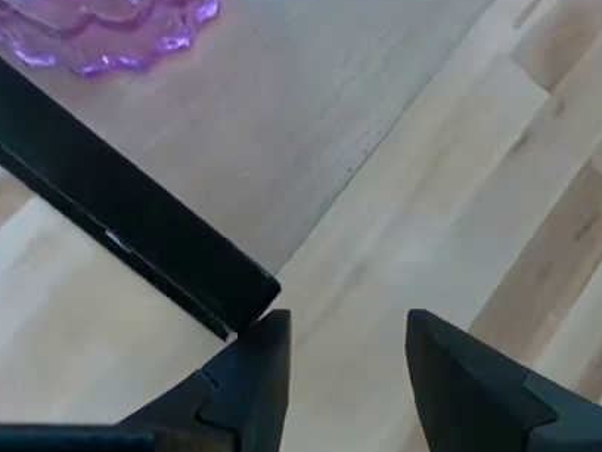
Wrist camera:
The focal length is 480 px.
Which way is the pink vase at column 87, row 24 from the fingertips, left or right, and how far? 0.137 m left
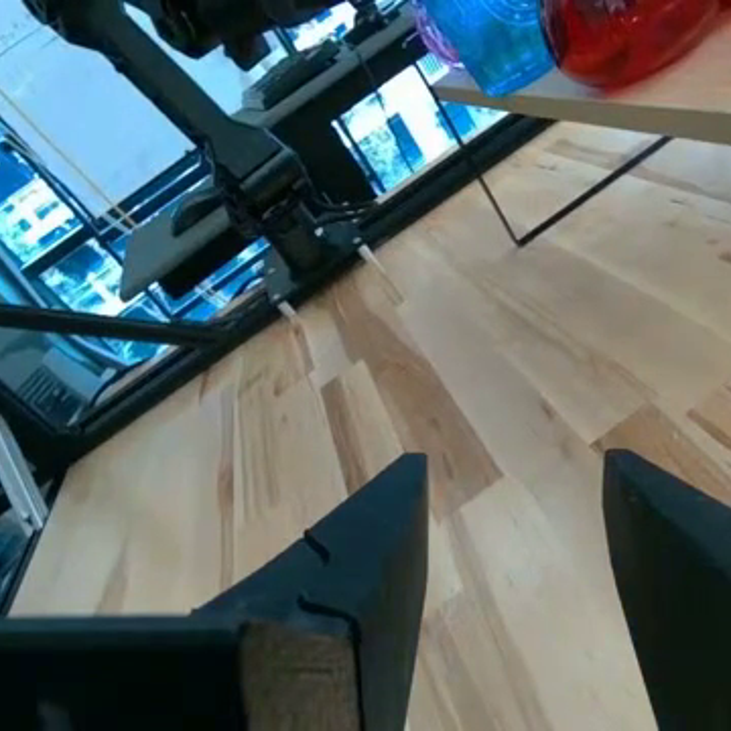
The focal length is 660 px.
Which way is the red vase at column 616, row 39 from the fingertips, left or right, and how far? 0.047 m right
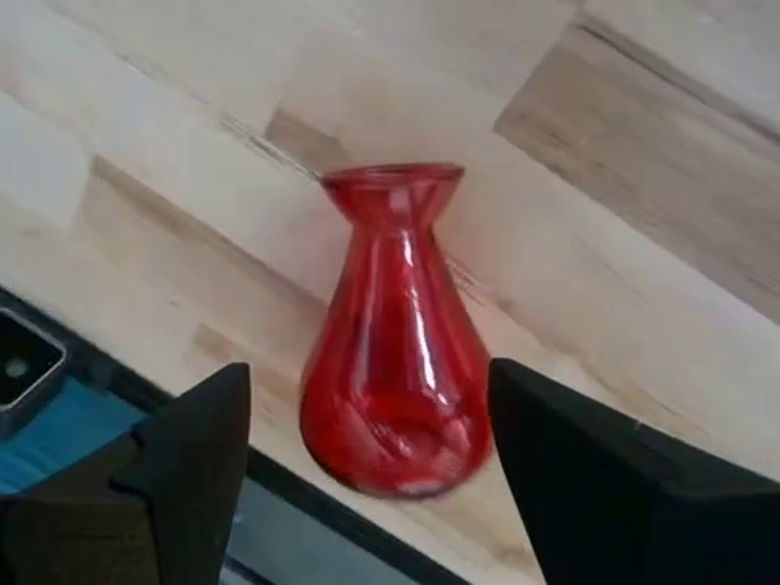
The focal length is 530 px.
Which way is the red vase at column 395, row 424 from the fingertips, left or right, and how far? 0.011 m right
